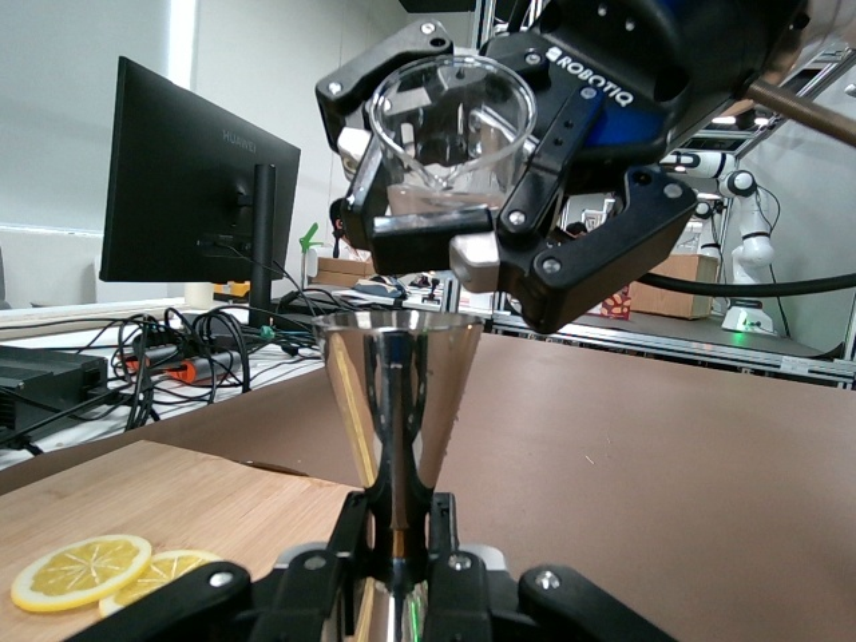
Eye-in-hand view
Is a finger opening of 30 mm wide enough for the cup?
No.

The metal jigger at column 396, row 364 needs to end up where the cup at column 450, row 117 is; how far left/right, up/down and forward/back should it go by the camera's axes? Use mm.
14 mm to the right, 81 mm up, 64 mm forward.

